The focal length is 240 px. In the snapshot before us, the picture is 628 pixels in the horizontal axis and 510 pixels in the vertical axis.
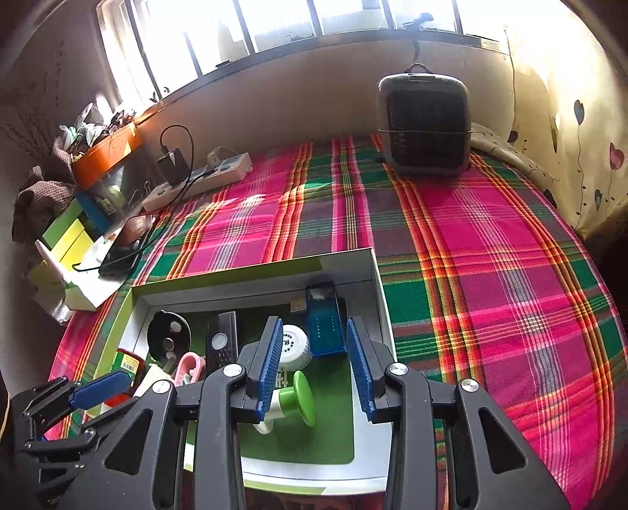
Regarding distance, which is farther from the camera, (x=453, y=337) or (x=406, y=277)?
(x=406, y=277)

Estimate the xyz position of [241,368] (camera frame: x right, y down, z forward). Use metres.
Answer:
(-0.025, 0.037, 0.078)

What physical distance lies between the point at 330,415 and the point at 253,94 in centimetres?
52.8

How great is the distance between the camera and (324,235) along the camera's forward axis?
234 mm

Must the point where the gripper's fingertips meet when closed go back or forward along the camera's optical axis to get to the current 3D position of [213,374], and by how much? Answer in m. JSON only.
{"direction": "back", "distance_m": 0.055}

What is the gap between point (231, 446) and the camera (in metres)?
0.05

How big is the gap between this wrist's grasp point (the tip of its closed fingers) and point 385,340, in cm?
4.5

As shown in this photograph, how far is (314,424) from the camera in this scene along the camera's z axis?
0.366 feet

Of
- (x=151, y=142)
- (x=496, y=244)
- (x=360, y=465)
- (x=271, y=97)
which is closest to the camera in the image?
(x=360, y=465)

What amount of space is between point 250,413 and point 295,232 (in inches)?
7.91

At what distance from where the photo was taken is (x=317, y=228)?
24.5 centimetres

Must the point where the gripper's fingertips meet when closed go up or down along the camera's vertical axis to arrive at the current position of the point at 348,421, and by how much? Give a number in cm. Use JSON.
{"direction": "down", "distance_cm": 5.5}

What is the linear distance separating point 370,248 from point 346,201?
0.410 feet

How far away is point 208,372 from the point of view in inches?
5.30

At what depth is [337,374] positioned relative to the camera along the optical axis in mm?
140

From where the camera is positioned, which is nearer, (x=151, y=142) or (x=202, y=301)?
(x=202, y=301)

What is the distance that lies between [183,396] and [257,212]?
248 millimetres

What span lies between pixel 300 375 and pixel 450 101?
295 mm

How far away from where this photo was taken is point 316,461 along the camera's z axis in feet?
0.34

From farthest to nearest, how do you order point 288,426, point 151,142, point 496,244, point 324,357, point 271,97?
point 151,142 > point 271,97 > point 496,244 > point 324,357 > point 288,426

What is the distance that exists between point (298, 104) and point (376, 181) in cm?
26.2

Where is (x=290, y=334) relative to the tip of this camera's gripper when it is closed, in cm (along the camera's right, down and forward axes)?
(-1.5, 0.8, 1.8)

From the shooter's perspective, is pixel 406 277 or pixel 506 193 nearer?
pixel 406 277

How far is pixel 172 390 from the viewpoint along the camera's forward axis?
0.204 feet

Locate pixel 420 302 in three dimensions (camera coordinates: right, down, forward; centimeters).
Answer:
(7.9, 2.8, 16.1)

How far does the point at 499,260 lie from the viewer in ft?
0.54

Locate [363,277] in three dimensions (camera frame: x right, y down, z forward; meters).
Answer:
(0.038, 0.010, 0.177)
